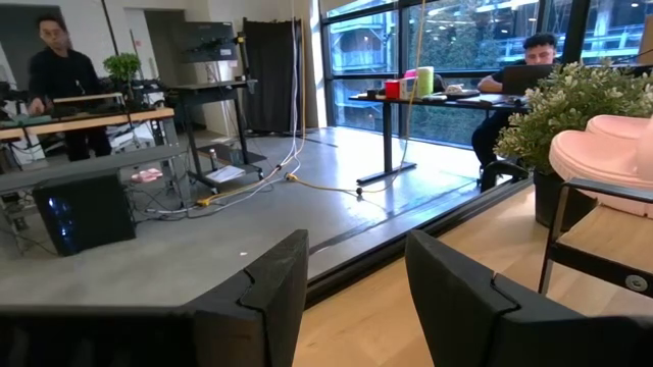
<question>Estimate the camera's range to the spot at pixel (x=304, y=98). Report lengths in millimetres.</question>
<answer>4781 millimetres.</answer>
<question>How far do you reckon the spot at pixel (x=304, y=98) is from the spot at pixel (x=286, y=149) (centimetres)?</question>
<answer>97.0 centimetres.</answer>
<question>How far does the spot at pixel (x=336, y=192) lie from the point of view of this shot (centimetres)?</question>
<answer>288.9 centimetres.</answer>
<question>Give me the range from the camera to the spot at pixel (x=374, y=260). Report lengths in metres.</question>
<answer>0.397 metres.</answer>
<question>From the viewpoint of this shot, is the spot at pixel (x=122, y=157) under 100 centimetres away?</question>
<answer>Nope.</answer>
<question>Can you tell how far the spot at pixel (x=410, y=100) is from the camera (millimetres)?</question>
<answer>2222 millimetres.</answer>
